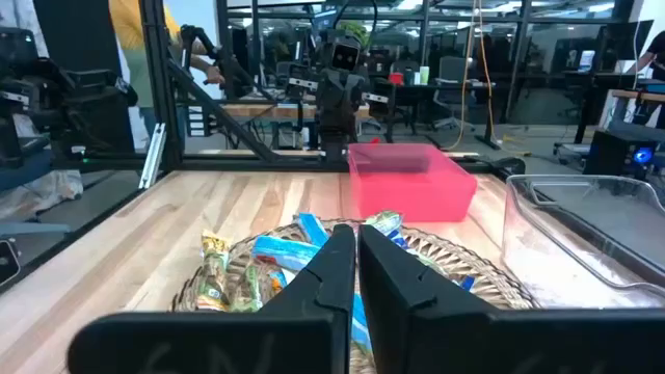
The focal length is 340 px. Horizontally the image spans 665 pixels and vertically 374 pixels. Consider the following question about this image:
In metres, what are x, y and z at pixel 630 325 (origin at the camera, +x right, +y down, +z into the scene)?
(0.032, 0.015, 0.035)

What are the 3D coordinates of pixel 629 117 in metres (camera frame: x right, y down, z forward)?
(2.946, -0.656, 3.286)

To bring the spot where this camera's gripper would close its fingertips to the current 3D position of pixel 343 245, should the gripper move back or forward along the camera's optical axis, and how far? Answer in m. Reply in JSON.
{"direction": "back", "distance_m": 0.021}

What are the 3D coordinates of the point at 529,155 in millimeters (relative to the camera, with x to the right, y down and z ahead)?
(2377, -350, 3997)

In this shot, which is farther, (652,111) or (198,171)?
(652,111)

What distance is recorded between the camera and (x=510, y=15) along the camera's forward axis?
4.327 metres

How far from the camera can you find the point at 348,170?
77.1 cm

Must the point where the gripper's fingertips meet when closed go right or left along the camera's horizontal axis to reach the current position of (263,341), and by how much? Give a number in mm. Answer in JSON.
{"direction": "left", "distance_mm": 17}

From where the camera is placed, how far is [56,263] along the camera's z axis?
41.2 centimetres

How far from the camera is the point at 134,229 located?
50.0cm

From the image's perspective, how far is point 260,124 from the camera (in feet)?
5.787

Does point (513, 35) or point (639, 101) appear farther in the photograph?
point (513, 35)

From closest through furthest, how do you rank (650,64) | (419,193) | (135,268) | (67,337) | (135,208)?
(67,337)
(135,268)
(419,193)
(135,208)
(650,64)

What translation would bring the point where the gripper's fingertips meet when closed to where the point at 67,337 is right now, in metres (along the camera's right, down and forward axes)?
(-0.249, 0.120, 0.194)

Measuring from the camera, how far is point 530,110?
468.0 cm

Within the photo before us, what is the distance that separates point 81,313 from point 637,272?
0.622 meters

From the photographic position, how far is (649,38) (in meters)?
3.371

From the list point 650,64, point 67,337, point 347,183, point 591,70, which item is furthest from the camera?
point 591,70

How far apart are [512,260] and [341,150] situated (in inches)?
17.14

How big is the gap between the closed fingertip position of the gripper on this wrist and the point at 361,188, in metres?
0.420

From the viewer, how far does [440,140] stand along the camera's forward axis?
15.330ft

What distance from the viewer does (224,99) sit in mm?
1879

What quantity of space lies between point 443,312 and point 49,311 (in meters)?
0.422

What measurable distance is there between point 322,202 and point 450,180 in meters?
0.246

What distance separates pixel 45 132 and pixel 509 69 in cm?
509.0

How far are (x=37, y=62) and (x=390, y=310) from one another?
0.782m

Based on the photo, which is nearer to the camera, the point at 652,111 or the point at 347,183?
the point at 347,183
